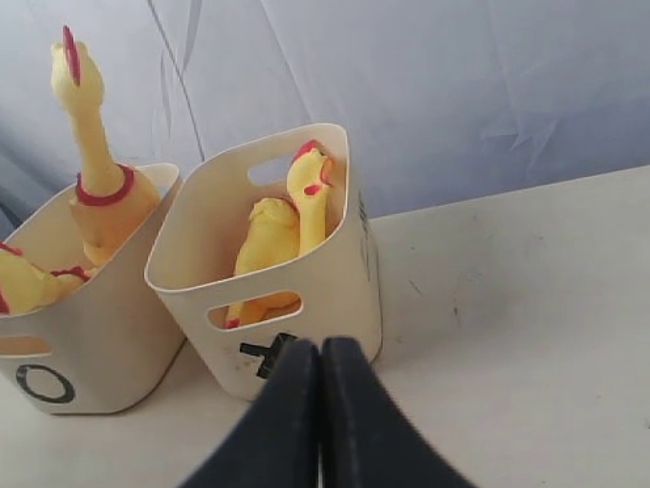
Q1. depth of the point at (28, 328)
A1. 55.7 cm.

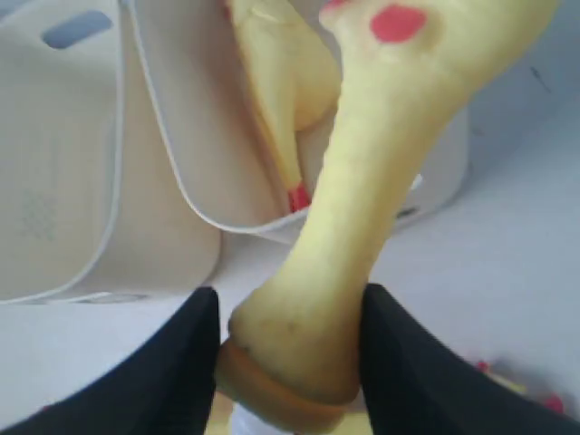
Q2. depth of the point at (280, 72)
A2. 34.3 cm.

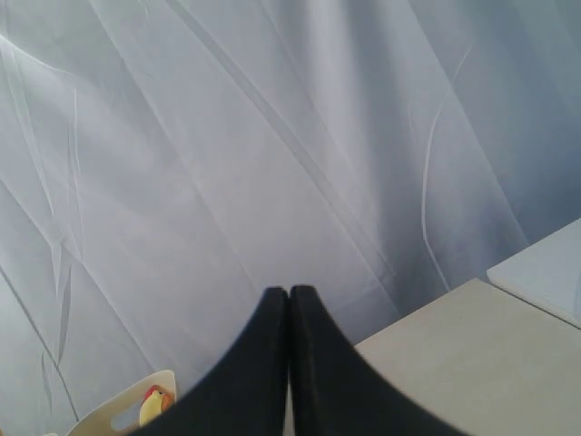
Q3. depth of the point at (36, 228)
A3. 82.3 cm.

